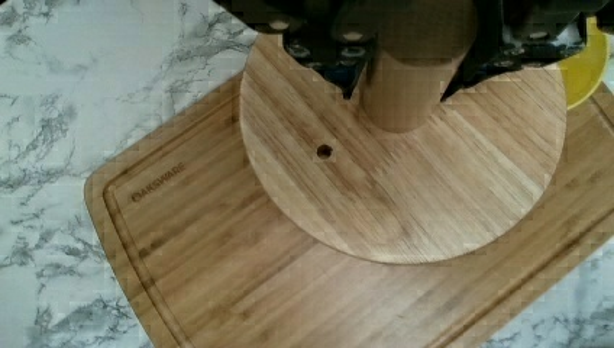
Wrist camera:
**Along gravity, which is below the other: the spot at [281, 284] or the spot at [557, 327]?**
The spot at [557, 327].

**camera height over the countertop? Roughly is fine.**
Approximately 15 inches.

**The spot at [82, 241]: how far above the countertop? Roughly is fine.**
Approximately 0 inches.

